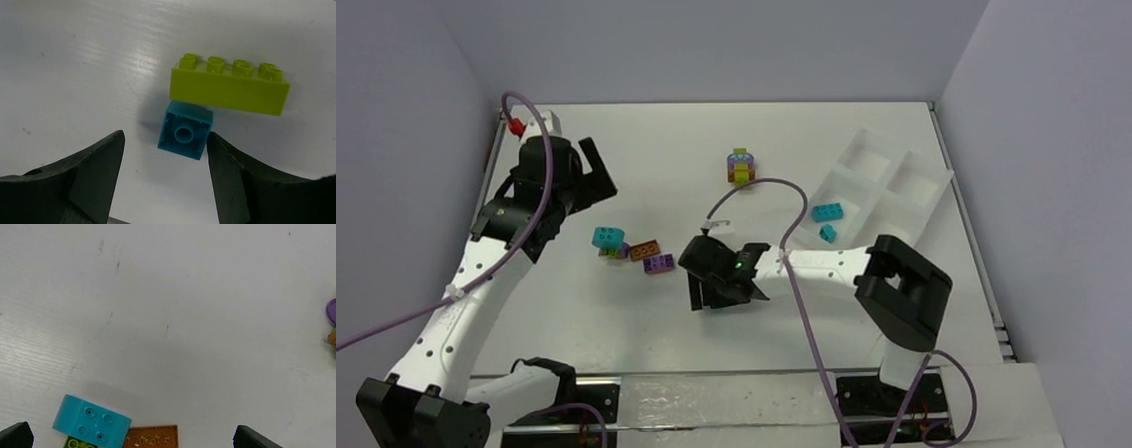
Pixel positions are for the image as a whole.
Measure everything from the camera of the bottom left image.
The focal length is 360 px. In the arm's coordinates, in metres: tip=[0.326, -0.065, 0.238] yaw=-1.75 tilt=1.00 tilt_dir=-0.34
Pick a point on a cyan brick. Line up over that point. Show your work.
Cyan brick: pixel (92, 420)
Going straight down, the gripper lands at: (94, 426)
Error right in the picture ≈ -0.002 m
Error up in the picture ≈ 0.005 m
Picture right, in the arm's axes = (cos(yaw), sin(yaw)) = (cos(-1.75), sin(-1.75)) = (-0.178, -0.984)
Picture up, in the arm's axes = (-sin(yaw), cos(yaw)) = (0.984, -0.178)
Move = error right × picture right + error up × picture up = -0.002 × (-0.178, -0.984) + 0.005 × (0.984, -0.178) = (0.005, 0.001) m
Target = tip + move = (0.326, -0.065) + (0.005, 0.001) = (0.331, -0.064) m
Distance to move = √(0.005² + 0.001²) = 0.005 m
Lined up before the move (within 0.02 m)? 0.005 < 0.02, so yes
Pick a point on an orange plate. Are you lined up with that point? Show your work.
Orange plate: pixel (150, 442)
Going straight down, the gripper lands at: (94, 426)
Error right in the picture ≈ 0.066 m
Error up in the picture ≈ -0.017 m
Picture right, in the arm's axes = (cos(yaw), sin(yaw)) = (cos(-1.75), sin(-1.75)) = (-0.178, -0.984)
Picture up, in the arm's axes = (-sin(yaw), cos(yaw)) = (0.984, -0.178)
Move = error right × picture right + error up × picture up = 0.066 × (-0.178, -0.984) + (-0.017) × (0.984, -0.178) = (-0.028, -0.062) m
Target = tip + move = (0.326, -0.065) + (-0.028, -0.062) = (0.298, -0.127) m
Distance to move = √((-0.028)² + (-0.062)²) = 0.068 m
Lined up (within 0.02 m)? 0.068 ≥ 0.02, so no
